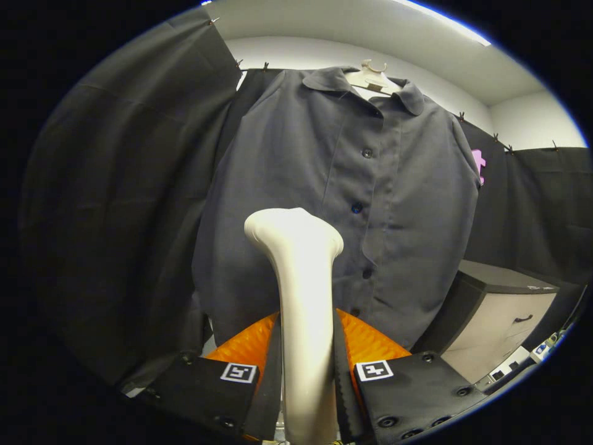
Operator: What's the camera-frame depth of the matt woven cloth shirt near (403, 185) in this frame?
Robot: about 28.9 centimeters
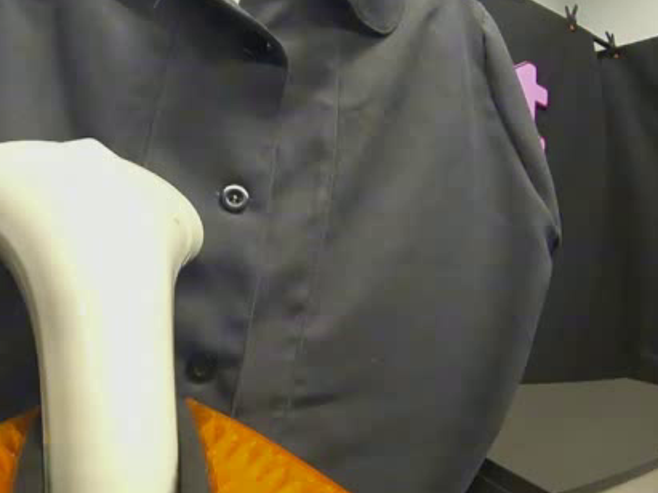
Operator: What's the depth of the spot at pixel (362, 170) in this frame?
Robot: about 31.3 centimeters
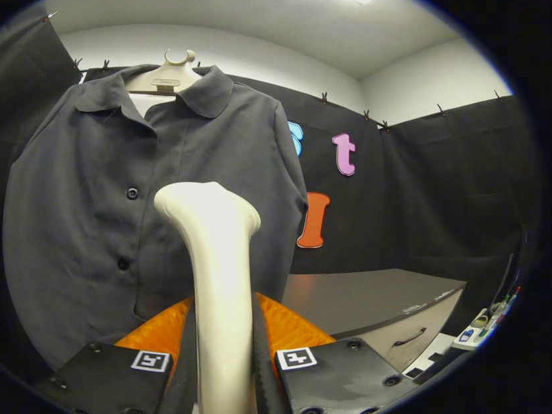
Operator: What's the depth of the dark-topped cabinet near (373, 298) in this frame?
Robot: about 38.5 centimeters
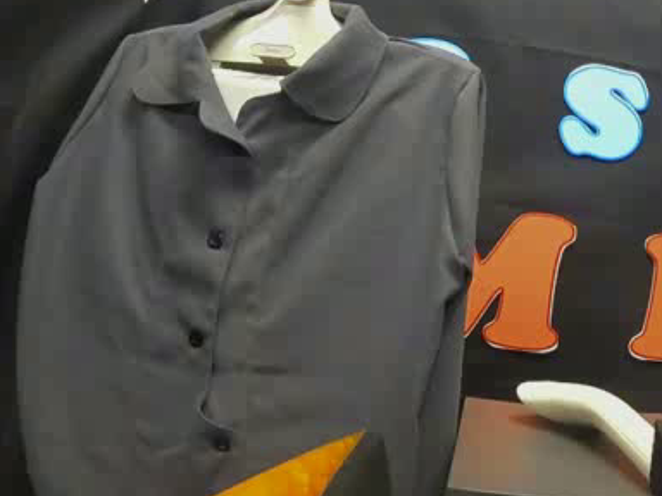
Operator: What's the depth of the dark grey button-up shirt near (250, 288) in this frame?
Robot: about 50.9 centimeters
